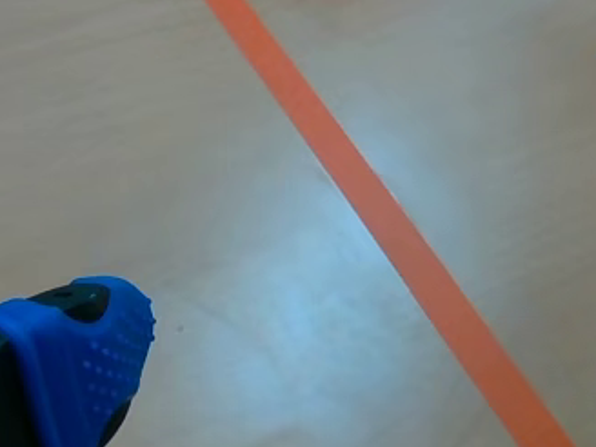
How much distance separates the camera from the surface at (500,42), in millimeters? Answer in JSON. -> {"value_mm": 372}
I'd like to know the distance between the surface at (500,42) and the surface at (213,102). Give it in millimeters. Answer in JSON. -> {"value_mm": 153}
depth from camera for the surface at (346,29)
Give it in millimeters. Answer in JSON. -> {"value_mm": 371}
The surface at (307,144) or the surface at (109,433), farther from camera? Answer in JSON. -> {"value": "surface at (307,144)"}
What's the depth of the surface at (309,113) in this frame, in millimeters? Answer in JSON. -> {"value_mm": 339}
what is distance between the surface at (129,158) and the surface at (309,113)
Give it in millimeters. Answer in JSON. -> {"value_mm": 83}
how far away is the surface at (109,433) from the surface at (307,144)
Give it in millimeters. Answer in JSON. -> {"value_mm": 237}
